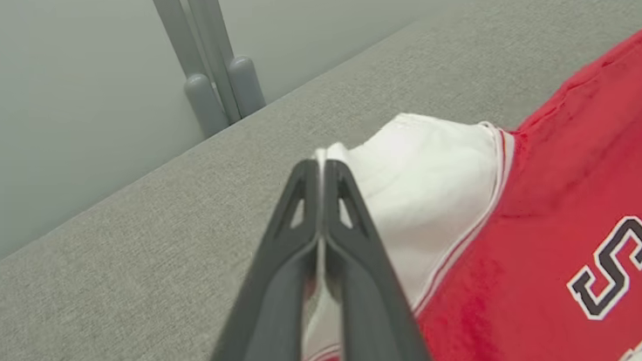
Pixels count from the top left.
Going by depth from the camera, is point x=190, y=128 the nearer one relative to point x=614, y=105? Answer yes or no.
no
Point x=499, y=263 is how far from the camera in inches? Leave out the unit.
9.5
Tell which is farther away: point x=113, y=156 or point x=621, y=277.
point x=113, y=156
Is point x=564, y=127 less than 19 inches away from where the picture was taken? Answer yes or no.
yes
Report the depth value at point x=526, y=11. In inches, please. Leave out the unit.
16.2
